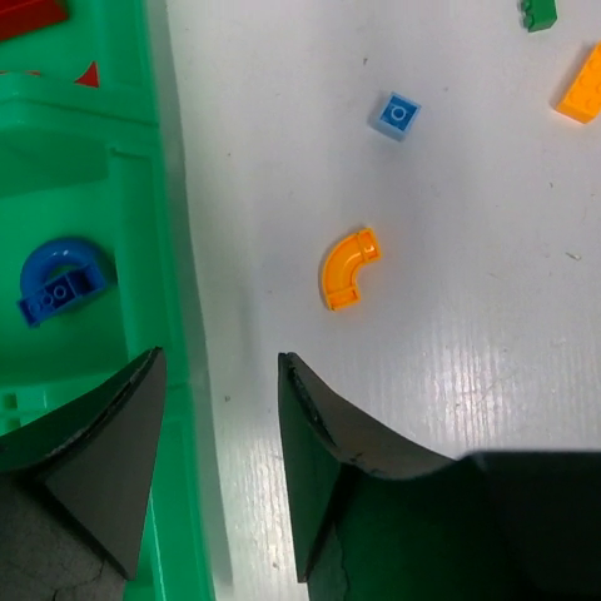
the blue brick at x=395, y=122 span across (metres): 0.015
